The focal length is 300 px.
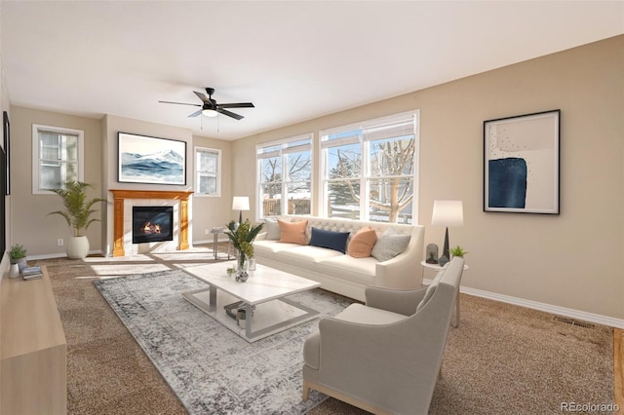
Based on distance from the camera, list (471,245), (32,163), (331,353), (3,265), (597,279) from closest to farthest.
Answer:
(331,353) → (3,265) → (597,279) → (471,245) → (32,163)

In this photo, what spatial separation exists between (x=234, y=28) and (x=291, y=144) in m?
3.60

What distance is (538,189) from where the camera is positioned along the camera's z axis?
3307mm

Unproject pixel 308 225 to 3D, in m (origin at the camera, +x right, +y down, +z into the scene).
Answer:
(-0.06, 0.31, 5.02)

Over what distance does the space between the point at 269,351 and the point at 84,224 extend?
16.9ft

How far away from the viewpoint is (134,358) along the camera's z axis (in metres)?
2.25

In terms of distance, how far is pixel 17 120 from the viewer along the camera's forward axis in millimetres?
5289

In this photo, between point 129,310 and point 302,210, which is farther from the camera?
point 302,210

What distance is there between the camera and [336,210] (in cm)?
545

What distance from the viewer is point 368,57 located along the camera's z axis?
3.37 meters

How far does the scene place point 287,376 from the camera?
80.7 inches

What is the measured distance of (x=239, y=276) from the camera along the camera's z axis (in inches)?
117

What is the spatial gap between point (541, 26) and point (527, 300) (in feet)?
9.32

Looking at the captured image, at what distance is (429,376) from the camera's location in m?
1.38

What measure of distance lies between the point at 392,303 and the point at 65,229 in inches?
259

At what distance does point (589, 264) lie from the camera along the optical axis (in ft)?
9.97

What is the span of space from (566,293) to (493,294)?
699 millimetres

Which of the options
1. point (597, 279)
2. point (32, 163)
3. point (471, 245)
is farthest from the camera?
point (32, 163)

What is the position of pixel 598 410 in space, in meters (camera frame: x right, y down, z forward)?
(1.72, 1.22, 1.79)

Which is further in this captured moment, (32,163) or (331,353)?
(32,163)

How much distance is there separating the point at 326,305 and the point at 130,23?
11.3ft

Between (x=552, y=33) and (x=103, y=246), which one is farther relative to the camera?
(x=103, y=246)

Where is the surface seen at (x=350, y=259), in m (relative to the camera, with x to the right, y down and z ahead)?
(0.48, 0.65, 3.70)
